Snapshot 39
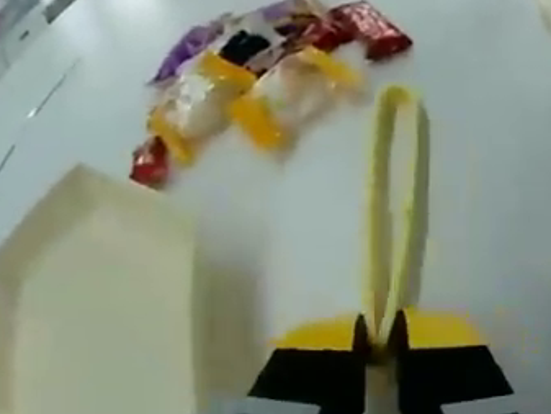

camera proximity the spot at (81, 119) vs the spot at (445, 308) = spot at (445, 308)
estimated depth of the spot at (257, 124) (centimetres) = 18.5
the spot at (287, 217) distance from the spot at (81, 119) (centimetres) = 27.0
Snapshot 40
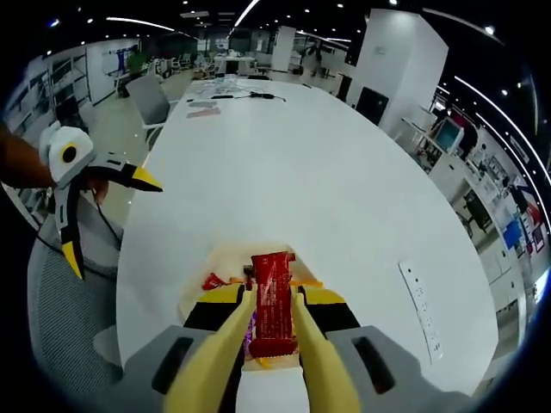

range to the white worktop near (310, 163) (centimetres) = 51.9
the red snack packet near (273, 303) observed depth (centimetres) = 11.7
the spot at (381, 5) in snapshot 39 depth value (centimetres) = 24.6
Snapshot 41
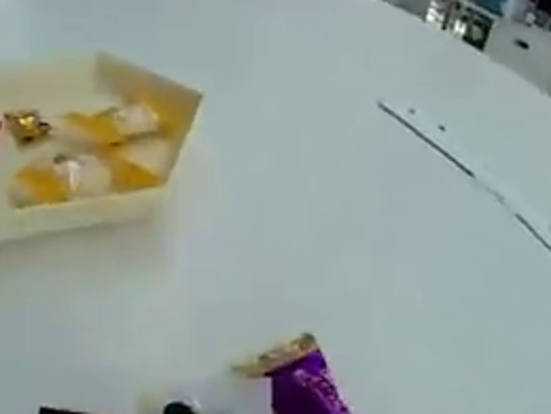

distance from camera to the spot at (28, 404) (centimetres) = 14.3
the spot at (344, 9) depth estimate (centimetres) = 84.1
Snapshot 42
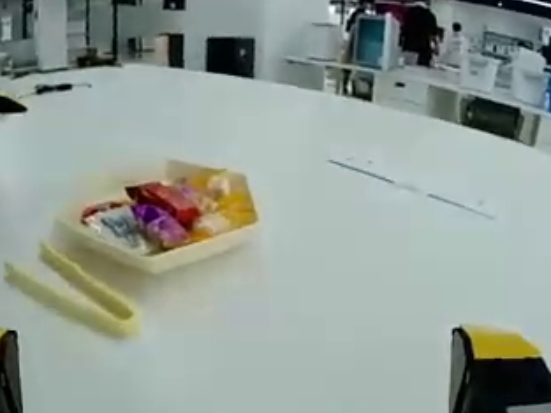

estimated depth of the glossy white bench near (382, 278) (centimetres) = 33.5
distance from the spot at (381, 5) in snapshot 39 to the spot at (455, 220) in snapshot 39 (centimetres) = 21.0
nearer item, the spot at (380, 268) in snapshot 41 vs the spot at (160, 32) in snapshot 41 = spot at (380, 268) in snapshot 41
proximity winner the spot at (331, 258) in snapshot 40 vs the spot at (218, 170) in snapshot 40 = spot at (331, 258) in snapshot 40
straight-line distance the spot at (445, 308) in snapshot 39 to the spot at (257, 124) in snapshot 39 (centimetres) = 13.0
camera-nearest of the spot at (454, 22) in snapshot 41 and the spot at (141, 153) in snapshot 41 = spot at (141, 153) in snapshot 41
